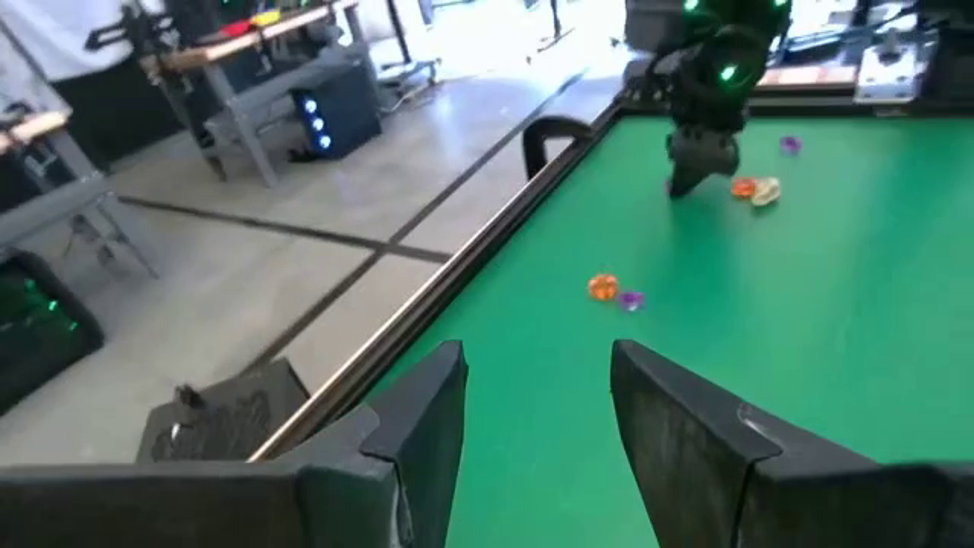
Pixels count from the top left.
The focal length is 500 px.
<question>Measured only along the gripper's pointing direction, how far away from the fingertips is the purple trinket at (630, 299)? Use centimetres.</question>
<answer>I'd say 27.7 cm.</answer>
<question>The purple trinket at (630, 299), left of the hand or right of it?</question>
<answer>Going by the photo, right.</answer>
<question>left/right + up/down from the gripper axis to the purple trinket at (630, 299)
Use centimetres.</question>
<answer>Go 10.2 cm to the right and 9.8 cm down.</answer>
